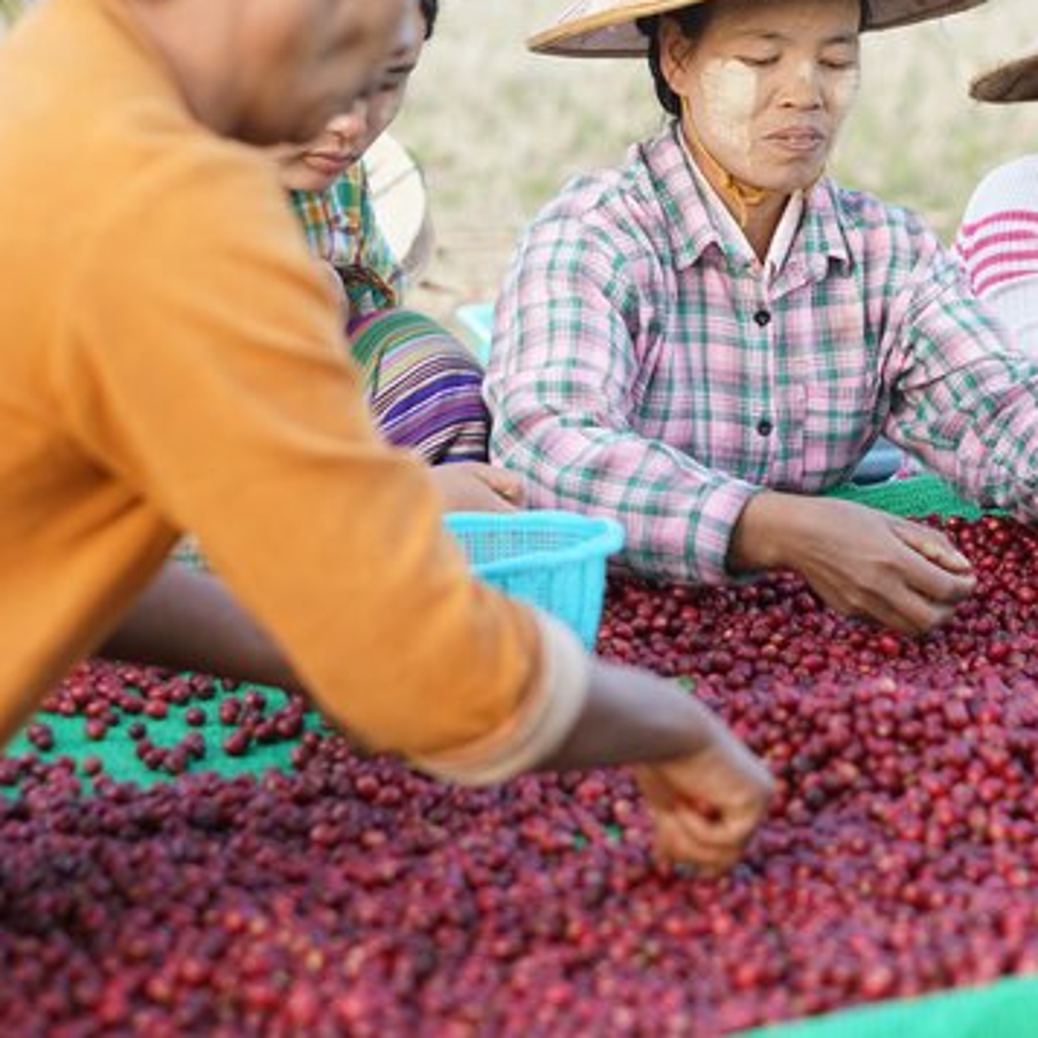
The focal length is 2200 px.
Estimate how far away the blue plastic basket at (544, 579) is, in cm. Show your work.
Edge pixels: (448, 531), (623, 531)
Physical size ≈ 22.0 cm
Size in pixels = 623 - 448 = 175 px
Distance from the camera = focal length · physical size / size in pixels = 2200 · 22.0 / 175 = 276.6 cm
